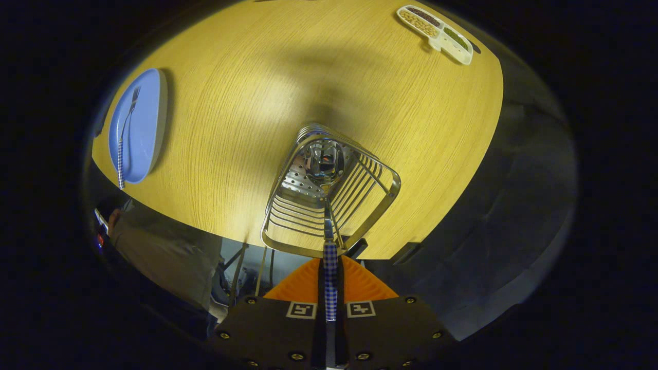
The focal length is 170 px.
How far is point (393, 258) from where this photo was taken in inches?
14.61

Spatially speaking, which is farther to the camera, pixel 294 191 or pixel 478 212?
pixel 478 212

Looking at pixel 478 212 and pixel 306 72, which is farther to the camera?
pixel 478 212

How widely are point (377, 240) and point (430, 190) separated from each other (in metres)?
0.15

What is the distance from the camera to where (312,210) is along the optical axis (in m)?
0.24

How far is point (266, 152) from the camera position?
0.593 ft

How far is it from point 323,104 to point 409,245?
36.5 cm

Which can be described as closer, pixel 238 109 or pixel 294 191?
pixel 238 109

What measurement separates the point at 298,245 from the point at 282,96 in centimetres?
27.8

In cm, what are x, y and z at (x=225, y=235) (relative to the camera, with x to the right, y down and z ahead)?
(-19.0, 8.7, 24.2)

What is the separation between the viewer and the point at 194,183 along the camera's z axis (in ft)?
0.59

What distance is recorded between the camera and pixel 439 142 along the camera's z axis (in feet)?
0.68

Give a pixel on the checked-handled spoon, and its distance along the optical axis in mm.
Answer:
[329, 257], 123 mm

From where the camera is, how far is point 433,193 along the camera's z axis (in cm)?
26.6

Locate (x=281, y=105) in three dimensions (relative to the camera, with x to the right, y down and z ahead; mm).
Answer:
(-56, -106, 152)

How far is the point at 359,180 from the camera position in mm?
222

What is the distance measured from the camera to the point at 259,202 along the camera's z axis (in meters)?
0.22

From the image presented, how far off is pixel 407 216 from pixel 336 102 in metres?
0.24

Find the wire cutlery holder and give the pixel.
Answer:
(329, 195)
